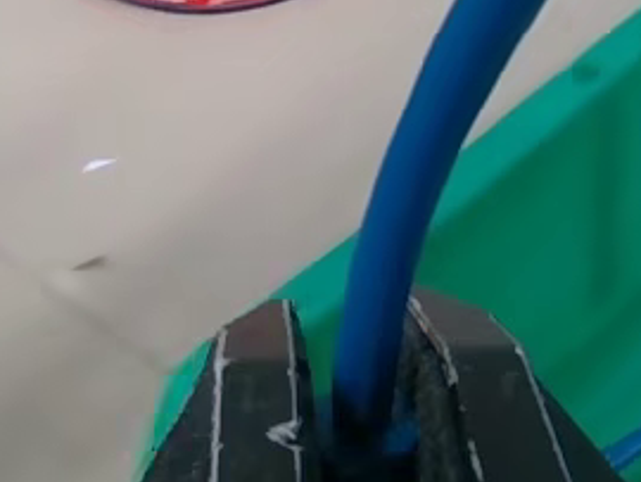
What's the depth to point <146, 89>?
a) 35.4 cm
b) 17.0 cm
a
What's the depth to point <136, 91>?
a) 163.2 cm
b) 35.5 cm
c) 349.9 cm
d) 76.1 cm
b
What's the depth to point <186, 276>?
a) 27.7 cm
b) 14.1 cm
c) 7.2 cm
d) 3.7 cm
a
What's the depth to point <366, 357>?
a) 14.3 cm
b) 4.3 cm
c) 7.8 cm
c
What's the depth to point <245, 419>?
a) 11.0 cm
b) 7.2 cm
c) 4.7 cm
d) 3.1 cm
b
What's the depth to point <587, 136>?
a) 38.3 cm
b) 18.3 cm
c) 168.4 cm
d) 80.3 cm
b
